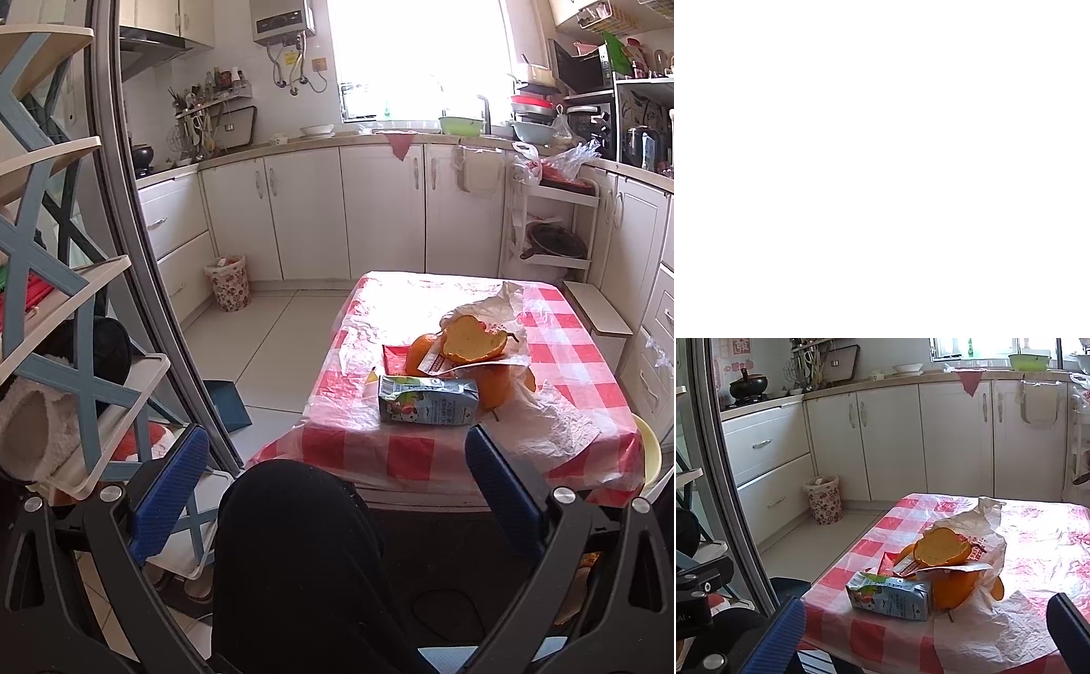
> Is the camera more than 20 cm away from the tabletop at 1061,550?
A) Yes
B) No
A
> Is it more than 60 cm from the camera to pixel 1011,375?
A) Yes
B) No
A
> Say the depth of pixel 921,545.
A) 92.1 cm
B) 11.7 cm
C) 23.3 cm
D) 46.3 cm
D
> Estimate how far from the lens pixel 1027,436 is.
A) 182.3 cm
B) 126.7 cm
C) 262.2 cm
B
